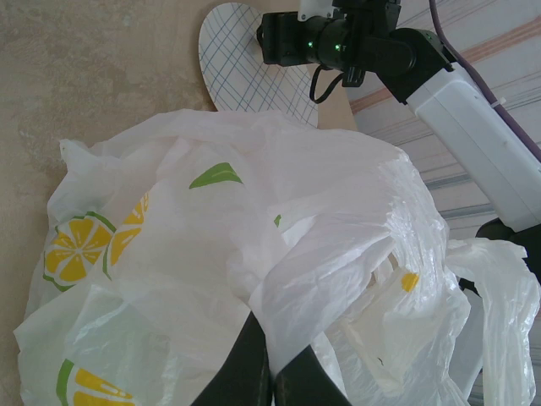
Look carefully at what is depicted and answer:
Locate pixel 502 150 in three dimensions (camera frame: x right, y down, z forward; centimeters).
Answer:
(23.1, -5.0, 32.0)

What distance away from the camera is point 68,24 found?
0.325 meters

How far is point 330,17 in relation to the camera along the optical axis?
41.8 centimetres

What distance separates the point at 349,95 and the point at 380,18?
448mm

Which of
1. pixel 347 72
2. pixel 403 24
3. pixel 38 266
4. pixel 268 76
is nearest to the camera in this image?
pixel 38 266

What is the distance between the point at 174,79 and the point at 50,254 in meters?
0.245

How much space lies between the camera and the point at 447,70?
322 mm

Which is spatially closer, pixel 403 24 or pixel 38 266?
pixel 38 266

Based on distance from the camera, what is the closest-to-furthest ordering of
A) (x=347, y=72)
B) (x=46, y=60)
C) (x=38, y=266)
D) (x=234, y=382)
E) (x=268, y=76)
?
1. (x=234, y=382)
2. (x=38, y=266)
3. (x=46, y=60)
4. (x=347, y=72)
5. (x=268, y=76)

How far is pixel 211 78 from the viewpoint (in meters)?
0.439

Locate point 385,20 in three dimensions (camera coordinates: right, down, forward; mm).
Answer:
(126, -191, 347)

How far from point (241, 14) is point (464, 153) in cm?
38.1

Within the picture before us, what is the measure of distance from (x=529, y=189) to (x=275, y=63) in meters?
0.341

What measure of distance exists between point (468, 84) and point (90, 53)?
38.2 centimetres

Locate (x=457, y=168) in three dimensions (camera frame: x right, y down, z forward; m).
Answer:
(0.396, -0.067, 0.680)

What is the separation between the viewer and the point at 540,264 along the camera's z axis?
0.316 m

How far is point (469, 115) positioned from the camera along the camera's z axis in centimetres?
32.6

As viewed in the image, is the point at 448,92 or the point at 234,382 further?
the point at 448,92

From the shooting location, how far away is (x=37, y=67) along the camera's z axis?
29.8cm

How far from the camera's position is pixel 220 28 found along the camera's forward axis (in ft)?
1.546

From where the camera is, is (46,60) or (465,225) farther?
(465,225)

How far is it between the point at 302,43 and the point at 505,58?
0.413 metres

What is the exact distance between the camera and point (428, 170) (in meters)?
0.718
